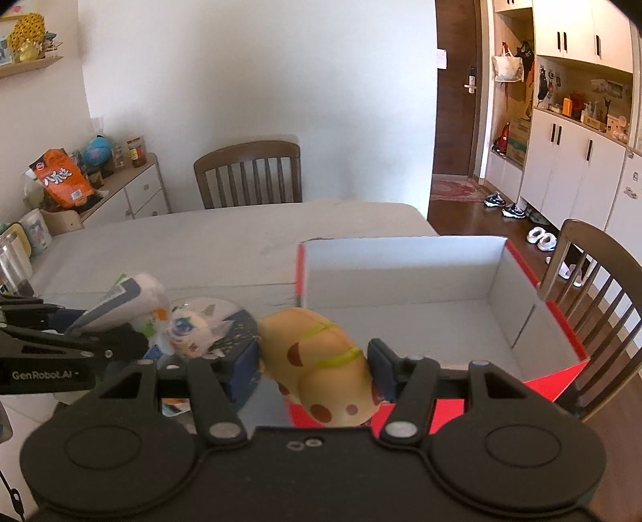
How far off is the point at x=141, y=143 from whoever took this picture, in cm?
104.8 cm

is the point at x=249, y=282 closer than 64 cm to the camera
yep

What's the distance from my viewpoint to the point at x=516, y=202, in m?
1.942 m

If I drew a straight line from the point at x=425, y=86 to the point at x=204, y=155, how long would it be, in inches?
38.0 in

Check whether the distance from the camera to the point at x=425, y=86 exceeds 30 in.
yep

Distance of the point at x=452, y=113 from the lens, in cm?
223.4 cm

